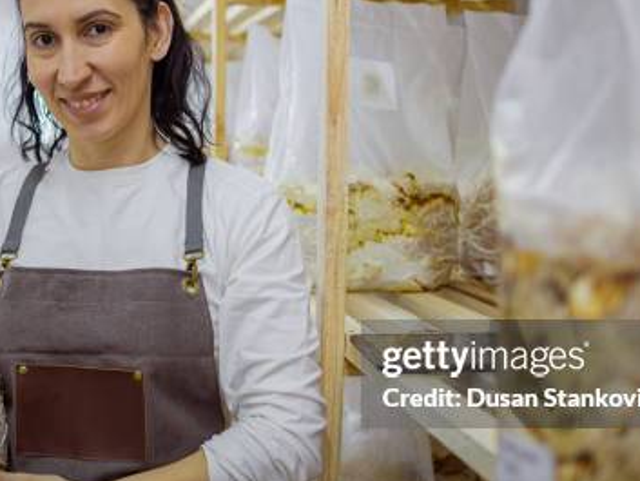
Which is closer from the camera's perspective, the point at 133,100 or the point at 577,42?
the point at 577,42

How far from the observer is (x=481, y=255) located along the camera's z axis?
5.06 ft

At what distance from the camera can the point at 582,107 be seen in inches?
14.8

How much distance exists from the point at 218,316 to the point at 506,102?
0.66 metres

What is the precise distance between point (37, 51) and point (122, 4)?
0.12 m

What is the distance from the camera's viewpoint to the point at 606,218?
0.37 m

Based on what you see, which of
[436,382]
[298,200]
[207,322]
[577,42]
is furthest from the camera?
[298,200]

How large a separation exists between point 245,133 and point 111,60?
1133mm

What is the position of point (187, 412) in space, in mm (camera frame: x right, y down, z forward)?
(-161, 209, 1005)

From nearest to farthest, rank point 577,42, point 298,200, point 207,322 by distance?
point 577,42 < point 207,322 < point 298,200

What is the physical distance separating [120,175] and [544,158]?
77 centimetres

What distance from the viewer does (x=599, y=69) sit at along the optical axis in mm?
376

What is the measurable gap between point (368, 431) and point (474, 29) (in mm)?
765

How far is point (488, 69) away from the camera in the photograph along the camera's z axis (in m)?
1.56

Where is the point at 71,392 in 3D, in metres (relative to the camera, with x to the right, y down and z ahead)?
(-0.29, 0.18, 0.96)

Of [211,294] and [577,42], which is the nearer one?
[577,42]

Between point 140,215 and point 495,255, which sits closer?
point 140,215

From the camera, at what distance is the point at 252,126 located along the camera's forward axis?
2.07 m

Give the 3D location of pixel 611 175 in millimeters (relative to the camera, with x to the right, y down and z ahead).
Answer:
(124, -28, 366)

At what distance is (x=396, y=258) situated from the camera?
1.44m

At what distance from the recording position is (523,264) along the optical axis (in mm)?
404

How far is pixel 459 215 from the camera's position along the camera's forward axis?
154cm

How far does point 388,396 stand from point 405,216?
43cm
